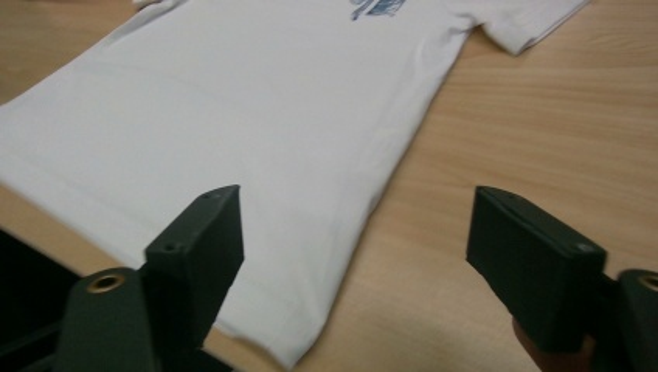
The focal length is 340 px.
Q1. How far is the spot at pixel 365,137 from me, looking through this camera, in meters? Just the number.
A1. 0.208

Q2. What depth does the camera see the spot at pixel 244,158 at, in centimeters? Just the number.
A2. 21.3

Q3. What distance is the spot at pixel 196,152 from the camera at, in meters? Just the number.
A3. 0.224

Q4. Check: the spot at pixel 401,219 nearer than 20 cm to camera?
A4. Yes.

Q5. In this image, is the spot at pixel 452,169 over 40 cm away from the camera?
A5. No.

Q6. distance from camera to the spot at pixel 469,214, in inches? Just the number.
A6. 6.5

